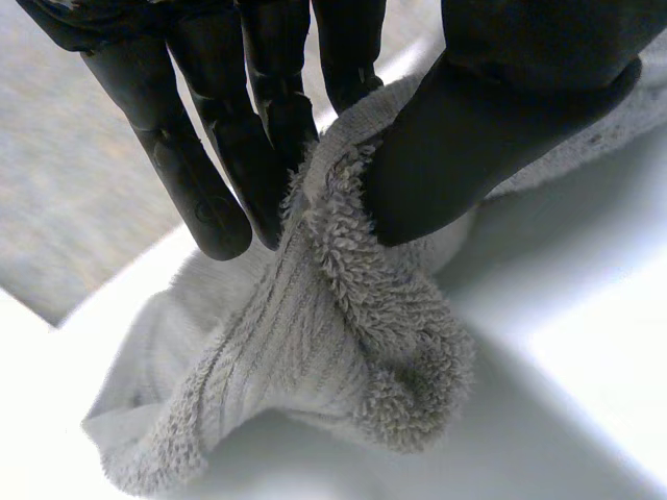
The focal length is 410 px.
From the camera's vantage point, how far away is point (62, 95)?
0.55 m

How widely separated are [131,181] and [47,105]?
0.14 meters

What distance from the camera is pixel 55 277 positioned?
0.62m

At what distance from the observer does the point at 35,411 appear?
395mm

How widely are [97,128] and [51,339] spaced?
12.14 inches

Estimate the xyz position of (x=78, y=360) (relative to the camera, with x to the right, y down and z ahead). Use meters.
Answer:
(-0.274, 0.116, 0.435)

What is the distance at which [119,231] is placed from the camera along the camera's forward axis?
63.2 centimetres

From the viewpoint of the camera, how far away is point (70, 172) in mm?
584

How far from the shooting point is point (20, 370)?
0.49 meters

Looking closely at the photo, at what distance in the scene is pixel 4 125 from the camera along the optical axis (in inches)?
21.33

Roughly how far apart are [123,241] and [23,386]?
243 millimetres

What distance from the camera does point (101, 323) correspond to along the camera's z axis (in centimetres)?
48.9

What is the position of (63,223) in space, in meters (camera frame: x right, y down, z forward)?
(-0.402, -0.045, 0.600)

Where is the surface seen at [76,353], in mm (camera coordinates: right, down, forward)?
(-292, 113, 459)

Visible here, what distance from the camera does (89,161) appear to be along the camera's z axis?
23.18 inches
